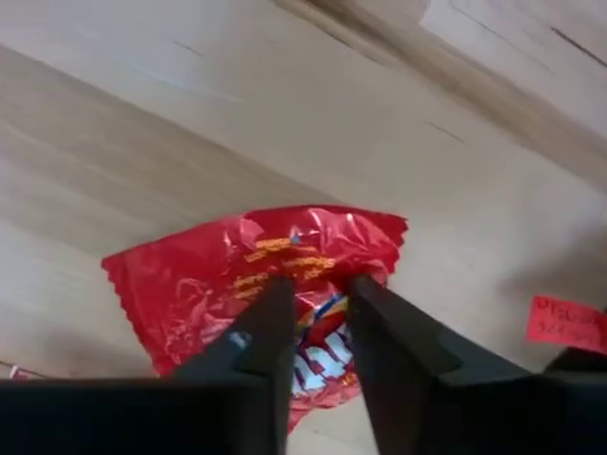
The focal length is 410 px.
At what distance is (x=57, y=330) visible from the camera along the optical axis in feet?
0.402

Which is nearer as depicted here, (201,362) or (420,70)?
(201,362)

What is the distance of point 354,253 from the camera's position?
0.340ft

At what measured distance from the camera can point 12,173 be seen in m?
0.100

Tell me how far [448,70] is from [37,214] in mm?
108

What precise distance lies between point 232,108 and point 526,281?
0.096 metres

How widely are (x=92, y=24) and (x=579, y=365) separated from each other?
164mm

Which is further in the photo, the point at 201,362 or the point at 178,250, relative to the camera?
the point at 178,250

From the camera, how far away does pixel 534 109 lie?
0.325 ft

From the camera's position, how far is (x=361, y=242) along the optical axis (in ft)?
0.344

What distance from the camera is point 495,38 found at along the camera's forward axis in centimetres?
9.2

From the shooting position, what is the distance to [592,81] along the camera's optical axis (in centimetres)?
9.7

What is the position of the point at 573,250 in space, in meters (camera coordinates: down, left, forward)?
(0.007, -0.076, 0.117)

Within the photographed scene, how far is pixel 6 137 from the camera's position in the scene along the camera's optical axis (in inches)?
3.79

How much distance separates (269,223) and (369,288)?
0.028 m

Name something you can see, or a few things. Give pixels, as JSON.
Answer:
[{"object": "red candy", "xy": [256, 285]}]

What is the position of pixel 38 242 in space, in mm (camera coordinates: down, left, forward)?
(4, 72, 109)
